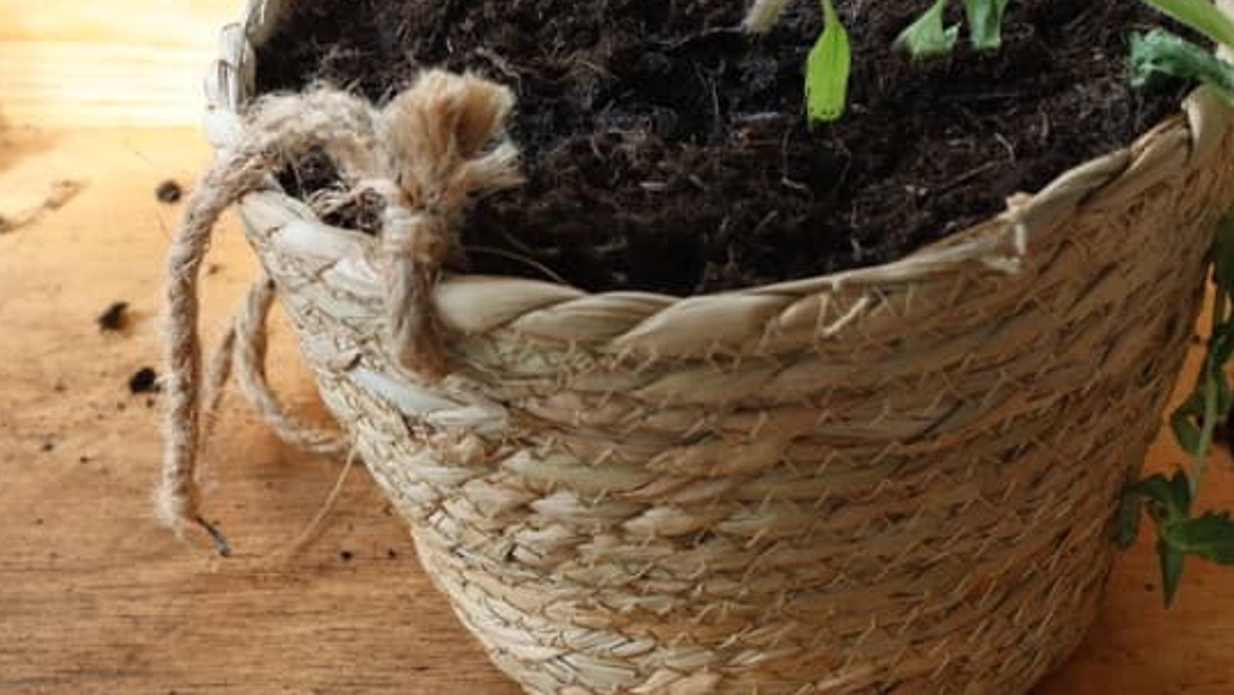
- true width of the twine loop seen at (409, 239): 57 millimeters
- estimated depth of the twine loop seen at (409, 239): 490 millimeters
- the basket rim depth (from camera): 490 millimeters
